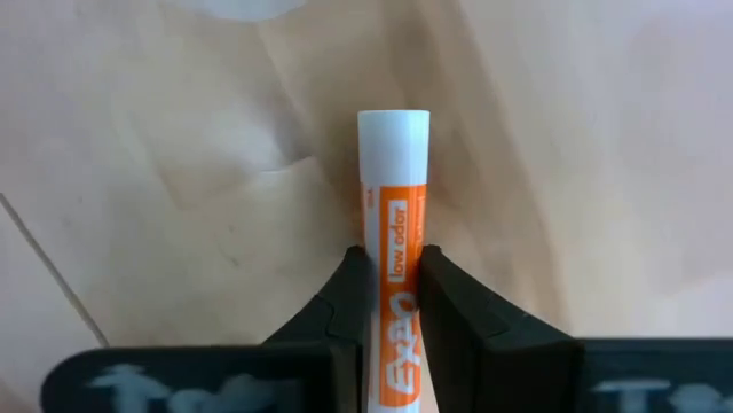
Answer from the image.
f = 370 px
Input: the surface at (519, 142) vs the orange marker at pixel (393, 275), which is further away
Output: surface at (519, 142)
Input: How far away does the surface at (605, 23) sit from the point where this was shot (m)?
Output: 0.110
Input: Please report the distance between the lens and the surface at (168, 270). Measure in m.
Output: 0.116
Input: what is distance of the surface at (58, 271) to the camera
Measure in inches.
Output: 4.5
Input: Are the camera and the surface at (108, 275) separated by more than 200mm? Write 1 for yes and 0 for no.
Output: 0
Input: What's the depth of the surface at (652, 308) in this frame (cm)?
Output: 13.3
